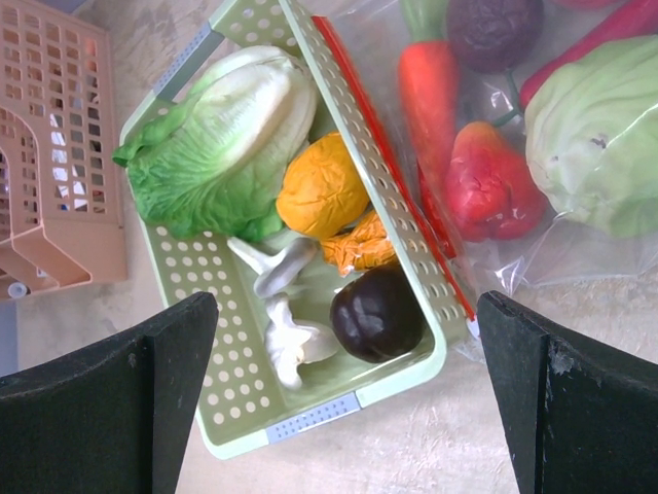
nearer jaws the red chili located at (634, 23) vs the pale-green cabbage located at (652, 115) - the pale-green cabbage
